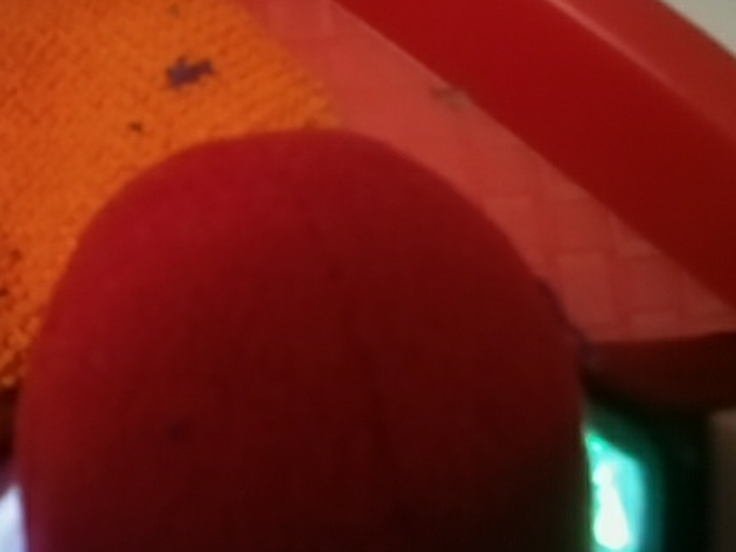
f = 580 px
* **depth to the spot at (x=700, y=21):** 9.0 cm
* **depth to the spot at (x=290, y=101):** 6.4 cm
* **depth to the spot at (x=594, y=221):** 7.8 cm
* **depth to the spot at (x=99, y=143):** 6.1 cm
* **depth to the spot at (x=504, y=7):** 6.8 cm
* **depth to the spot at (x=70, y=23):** 6.4 cm
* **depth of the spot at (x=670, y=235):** 7.7 cm
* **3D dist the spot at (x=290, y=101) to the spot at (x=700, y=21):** 7.0 cm
